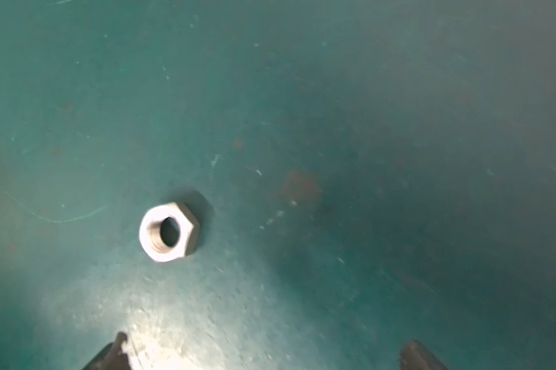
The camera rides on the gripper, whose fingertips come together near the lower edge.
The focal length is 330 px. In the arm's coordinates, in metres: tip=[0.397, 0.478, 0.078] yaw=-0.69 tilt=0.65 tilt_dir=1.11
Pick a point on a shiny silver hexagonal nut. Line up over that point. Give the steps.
Shiny silver hexagonal nut: pixel (156, 247)
Spot straight below the gripper: (275, 313)
Offset right in the picture ≈ -0.053 m
Offset up in the picture ≈ 0.029 m
Picture right, in the arm's axes = (cos(yaw), sin(yaw)) = (cos(-0.69), sin(-0.69)) = (0.771, -0.637)
Picture up, in the arm's axes = (-sin(yaw), cos(yaw)) = (0.637, 0.771)
Move = offset right × picture right + offset up × picture up = -0.053 × (0.771, -0.637) + 0.029 × (0.637, 0.771) = (-0.022, 0.056) m
New position = tip + move = (0.397, 0.478) + (-0.022, 0.056) = (0.375, 0.534) m
Length of the move = √((-0.022)² + 0.056²) = 0.060 m
Lined up already (within 0.02 m)? 0.060 ≥ 0.02, so no
